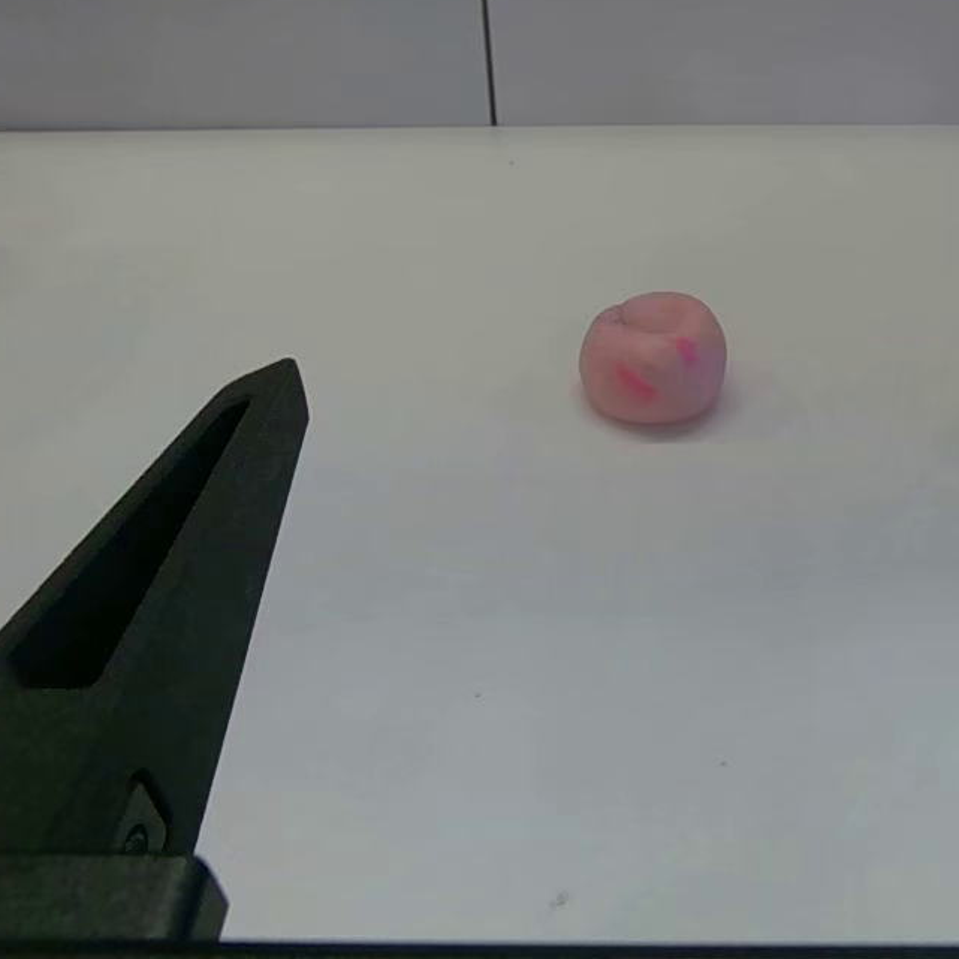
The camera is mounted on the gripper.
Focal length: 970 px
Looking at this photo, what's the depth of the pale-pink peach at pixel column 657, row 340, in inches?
15.4 in.
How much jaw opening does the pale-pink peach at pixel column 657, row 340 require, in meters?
0.061 m.
